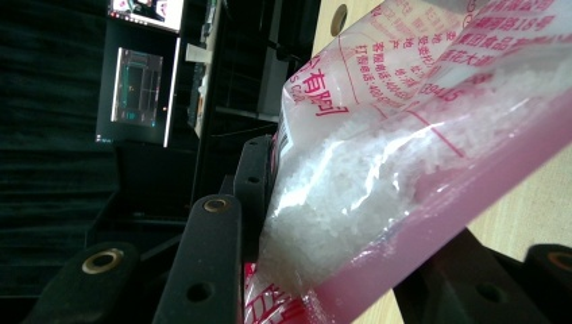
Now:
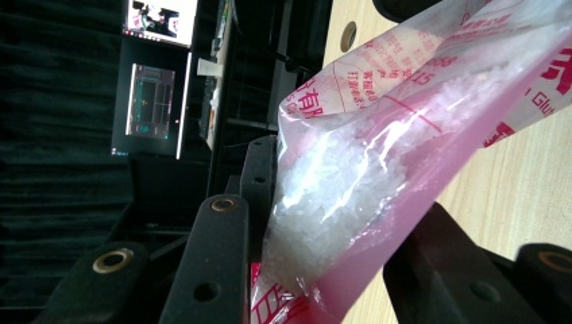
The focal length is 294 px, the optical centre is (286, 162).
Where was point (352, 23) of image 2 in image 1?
[343, 6]
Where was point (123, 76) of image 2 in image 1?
[108, 60]
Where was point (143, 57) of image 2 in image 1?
[130, 41]
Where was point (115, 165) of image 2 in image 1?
[100, 152]
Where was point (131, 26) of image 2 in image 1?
[117, 8]
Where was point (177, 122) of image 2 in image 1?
[165, 109]
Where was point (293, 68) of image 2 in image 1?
[284, 56]
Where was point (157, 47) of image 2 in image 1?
[144, 31]
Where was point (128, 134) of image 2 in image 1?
[114, 120]
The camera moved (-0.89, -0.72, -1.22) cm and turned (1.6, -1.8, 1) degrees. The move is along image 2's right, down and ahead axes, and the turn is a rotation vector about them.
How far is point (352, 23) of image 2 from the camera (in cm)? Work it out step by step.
Same point in image 1: (343, 6)
Lens distortion: small
With the camera's turn undone = (343, 6) rotated by (-1.6, 1.8, -1) degrees = (349, 14)
Parallax in y = 14 − 23 = -9 px, too small to triangulate
Depth by eye ≈ 48.0 cm
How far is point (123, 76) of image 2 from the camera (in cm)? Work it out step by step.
Same point in image 1: (108, 60)
Lens distortion: small
With the camera's turn undone = (108, 60) rotated by (-1.6, 1.8, -1) degrees = (120, 74)
Parallax in x = 120 − 123 = -3 px, too small to triangulate
Depth by eye ≈ 157.2 cm
